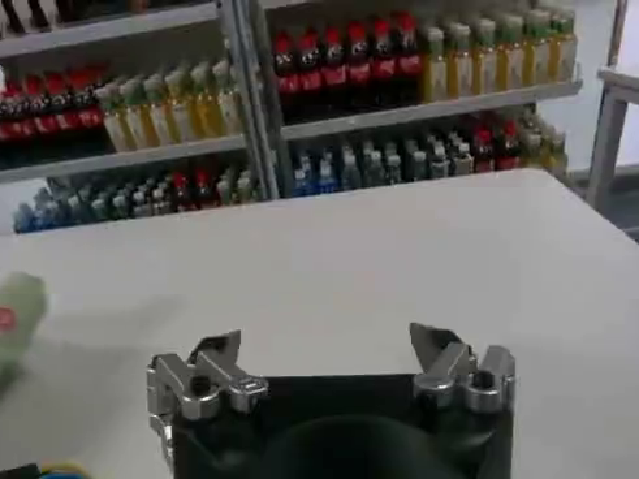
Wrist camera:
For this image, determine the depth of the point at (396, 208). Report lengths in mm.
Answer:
576 mm
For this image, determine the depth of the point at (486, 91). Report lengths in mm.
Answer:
1271 mm
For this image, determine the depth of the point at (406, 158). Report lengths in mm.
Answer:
1404 mm
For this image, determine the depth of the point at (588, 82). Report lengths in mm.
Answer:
1785 mm
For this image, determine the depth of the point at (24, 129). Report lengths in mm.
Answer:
1320 mm
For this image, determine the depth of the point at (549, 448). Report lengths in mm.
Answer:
258 mm
